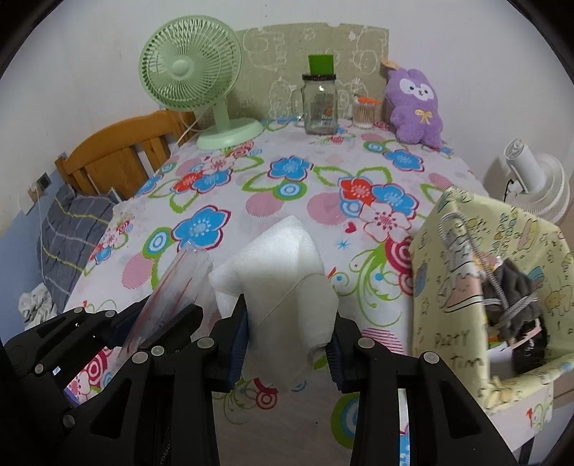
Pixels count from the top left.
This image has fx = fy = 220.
(1) camera to pixel (279, 117) distance pls
Write numbers in words.
Solution: fifty-four centimetres
(2) Distance from pixel (389, 101) to pixel (279, 117)? Write numbers in words.
Solution: thirty centimetres
(3) Looking at this photo, what's the depth of pixel (311, 89)? Write numbers in words.
Solution: thirty-six centimetres
